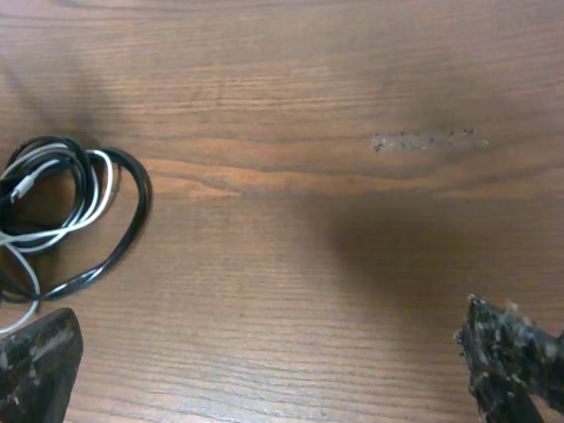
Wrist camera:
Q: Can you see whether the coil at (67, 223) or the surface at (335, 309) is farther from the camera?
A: the coil at (67, 223)
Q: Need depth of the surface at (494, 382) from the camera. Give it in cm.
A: roughly 8.6cm
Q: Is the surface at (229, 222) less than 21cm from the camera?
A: nope
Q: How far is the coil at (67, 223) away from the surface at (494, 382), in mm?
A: roughly 297mm
